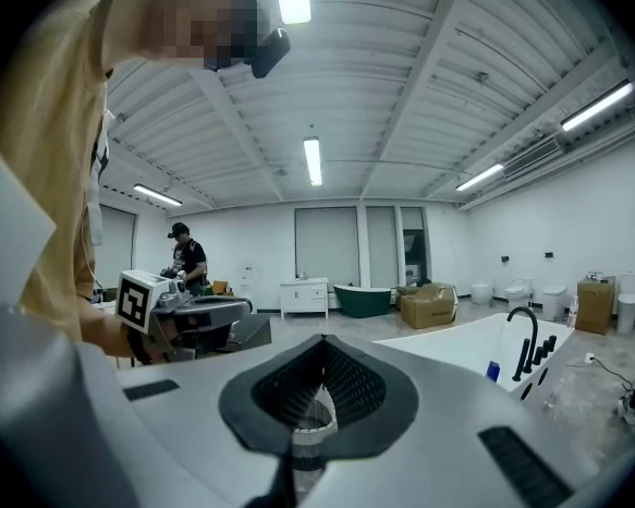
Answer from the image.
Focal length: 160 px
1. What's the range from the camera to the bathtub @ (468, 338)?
93.5 cm
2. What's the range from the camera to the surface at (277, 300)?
385.9 cm
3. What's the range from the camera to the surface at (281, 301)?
333.9 cm
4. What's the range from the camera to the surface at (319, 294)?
331.4 cm
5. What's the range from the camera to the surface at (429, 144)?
197.7 cm
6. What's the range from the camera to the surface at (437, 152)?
211.6 cm
